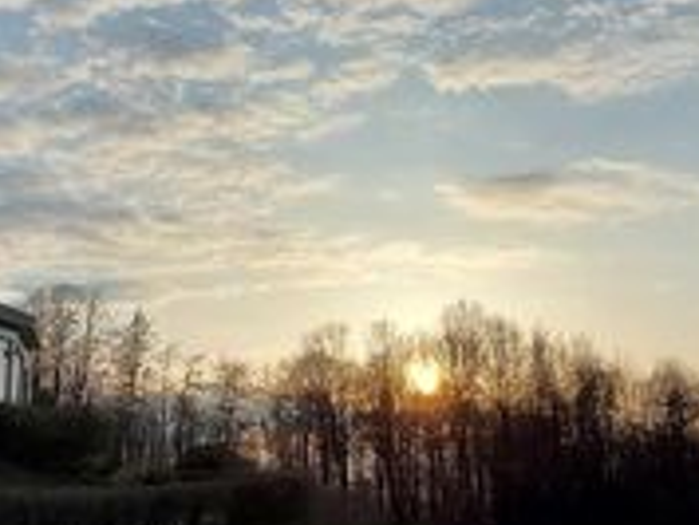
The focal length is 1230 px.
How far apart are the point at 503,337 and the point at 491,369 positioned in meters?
2.56

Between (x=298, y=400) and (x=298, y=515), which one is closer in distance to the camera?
(x=298, y=515)

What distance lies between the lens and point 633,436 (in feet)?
201

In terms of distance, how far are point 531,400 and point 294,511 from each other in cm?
4753

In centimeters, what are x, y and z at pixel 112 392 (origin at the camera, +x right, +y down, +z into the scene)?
(-1229, 667, 6390)

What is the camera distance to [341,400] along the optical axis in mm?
66292

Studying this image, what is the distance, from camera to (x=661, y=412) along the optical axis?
62879 millimetres

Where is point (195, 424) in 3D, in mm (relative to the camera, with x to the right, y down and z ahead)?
(-7456, 7711, 59754)

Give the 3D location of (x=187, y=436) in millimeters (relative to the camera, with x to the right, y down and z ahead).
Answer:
(-7514, 7938, 57321)

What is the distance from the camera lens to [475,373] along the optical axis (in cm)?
6766

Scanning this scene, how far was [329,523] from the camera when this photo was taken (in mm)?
20208

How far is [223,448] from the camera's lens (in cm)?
2719

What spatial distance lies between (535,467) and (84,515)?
50.1 m

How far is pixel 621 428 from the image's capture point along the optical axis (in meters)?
62.3

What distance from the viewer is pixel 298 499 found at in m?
18.8

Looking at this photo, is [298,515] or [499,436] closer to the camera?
[298,515]

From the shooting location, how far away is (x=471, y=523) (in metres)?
61.6

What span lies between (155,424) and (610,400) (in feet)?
75.5

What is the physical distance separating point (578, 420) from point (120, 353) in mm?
23719

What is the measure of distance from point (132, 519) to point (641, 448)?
49385 mm
